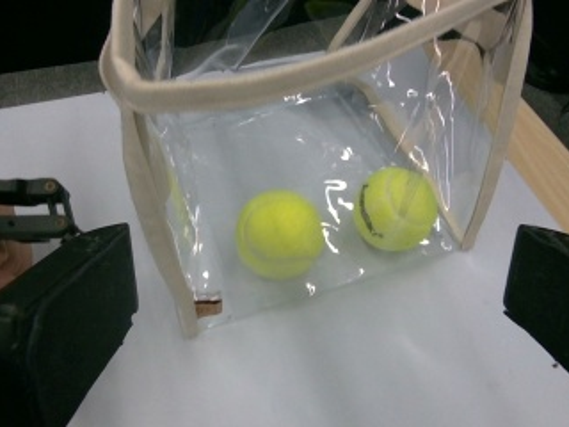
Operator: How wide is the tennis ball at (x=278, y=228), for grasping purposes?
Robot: 6.6 centimetres
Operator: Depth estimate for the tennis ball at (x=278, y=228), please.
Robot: Its depth is about 27.6 centimetres.
